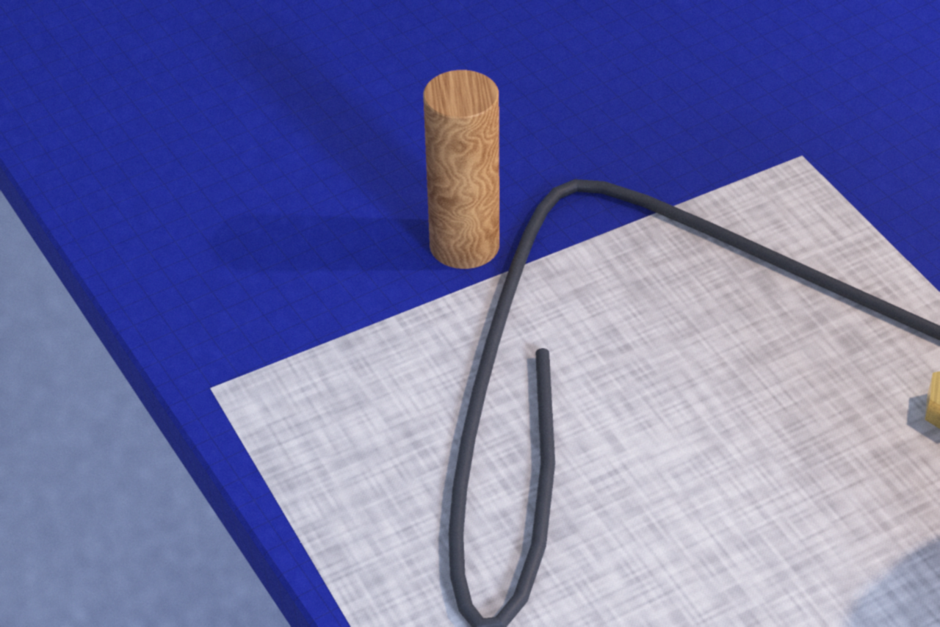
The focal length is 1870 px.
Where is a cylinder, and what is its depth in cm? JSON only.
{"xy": [463, 167], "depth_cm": 80.1}
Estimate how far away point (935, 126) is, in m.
0.91
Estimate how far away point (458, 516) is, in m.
0.74
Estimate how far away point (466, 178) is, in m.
0.81
